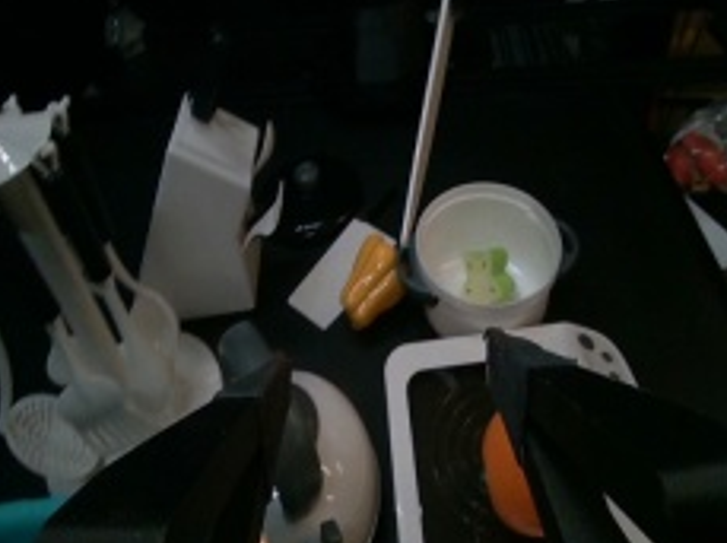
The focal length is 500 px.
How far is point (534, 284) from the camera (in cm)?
45.7
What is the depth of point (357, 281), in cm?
46.0
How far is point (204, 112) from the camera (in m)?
0.42
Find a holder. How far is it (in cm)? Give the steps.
Pixel: (207, 198)
Edge pixels: (154, 200), (271, 228)
Span in the image = sqrt((271 - 154)^2 + (228 - 200)^2) = 120 px
Actual span: about 10.1 cm
Distance = focal length * actual span / span in the image = 500 * 10.1 / 120 = 42.1 cm
